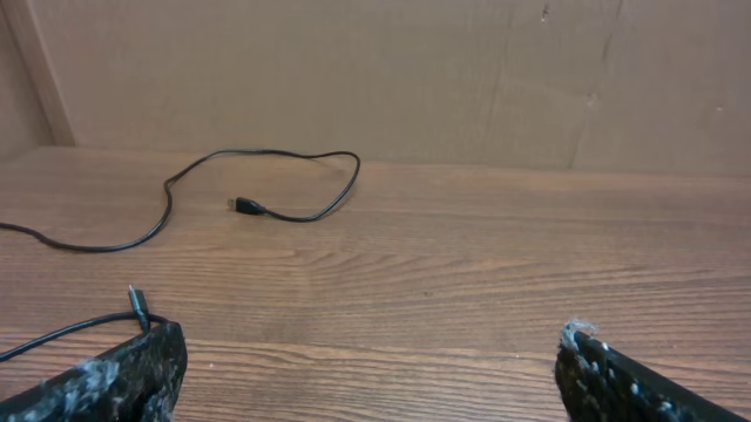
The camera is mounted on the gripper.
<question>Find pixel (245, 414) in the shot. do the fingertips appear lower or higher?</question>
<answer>In the shot, the fingertips appear higher than pixel (245, 414).</answer>
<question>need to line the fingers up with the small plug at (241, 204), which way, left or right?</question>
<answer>For the small plug at (241, 204), it's left.</answer>
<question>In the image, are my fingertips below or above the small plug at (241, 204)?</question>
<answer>The fingertips appear below the small plug at (241, 204) in the image.</answer>
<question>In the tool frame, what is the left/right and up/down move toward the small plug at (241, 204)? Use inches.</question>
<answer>Move 6.5 in left and 4.9 in down.</answer>
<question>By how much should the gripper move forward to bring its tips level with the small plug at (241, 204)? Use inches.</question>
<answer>13.7 in from the fingertips.</answer>
